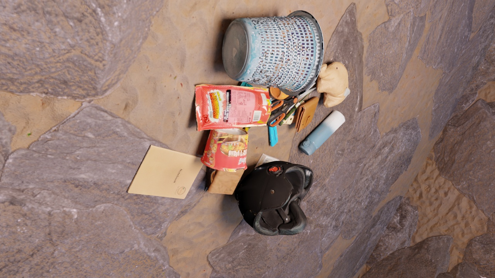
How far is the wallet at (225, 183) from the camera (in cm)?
111.4
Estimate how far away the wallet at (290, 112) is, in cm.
125.2
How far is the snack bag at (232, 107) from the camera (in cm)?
97.3
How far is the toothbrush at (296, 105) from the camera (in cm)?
122.7
